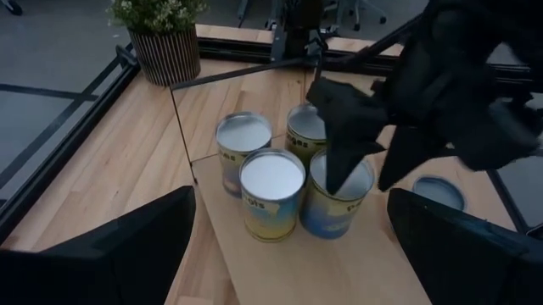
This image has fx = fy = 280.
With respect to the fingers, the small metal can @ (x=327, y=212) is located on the right.
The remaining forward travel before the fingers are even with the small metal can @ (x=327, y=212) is 157 millimetres.
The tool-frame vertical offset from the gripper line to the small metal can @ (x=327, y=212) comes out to 101 millimetres down.
